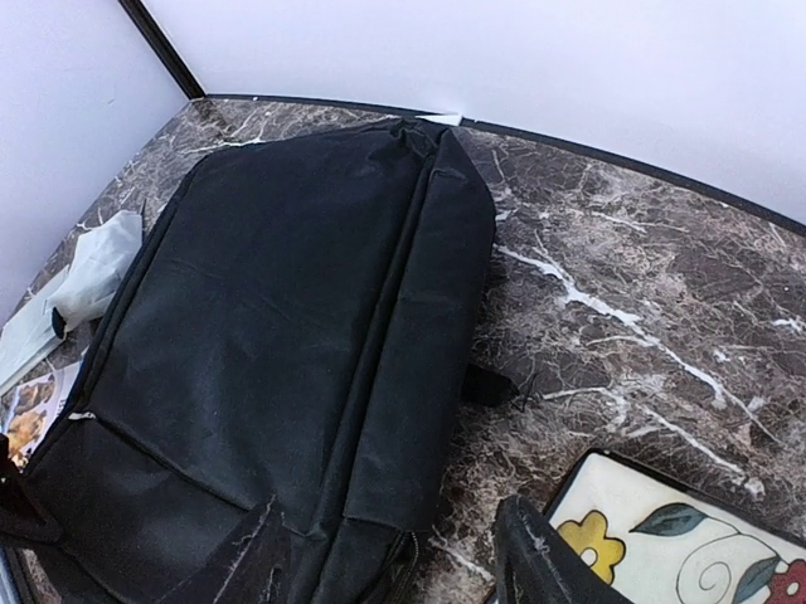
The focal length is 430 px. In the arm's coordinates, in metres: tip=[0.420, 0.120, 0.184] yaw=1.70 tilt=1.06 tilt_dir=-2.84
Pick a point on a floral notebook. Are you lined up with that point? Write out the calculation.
Floral notebook: pixel (664, 546)
Where the gripper would land if lowered vertically: (477, 540)
Error right in the picture ≈ 0.110 m
Error up in the picture ≈ -0.021 m
Picture right, in the arm's axes = (cos(yaw), sin(yaw)) = (cos(1.70), sin(1.70)) = (-0.129, 0.992)
Picture up, in the arm's axes = (-sin(yaw), cos(yaw)) = (-0.992, -0.129)
Move = error right × picture right + error up × picture up = 0.110 × (-0.129, 0.992) + (-0.021) × (-0.992, -0.129) = (0.007, 0.112) m
Target = tip + move = (0.420, 0.120) + (0.007, 0.112) = (0.427, 0.232) m
Distance to move = √(0.007² + 0.112²) = 0.112 m
Lined up (within 0.02 m)? 0.112 ≥ 0.02, so no
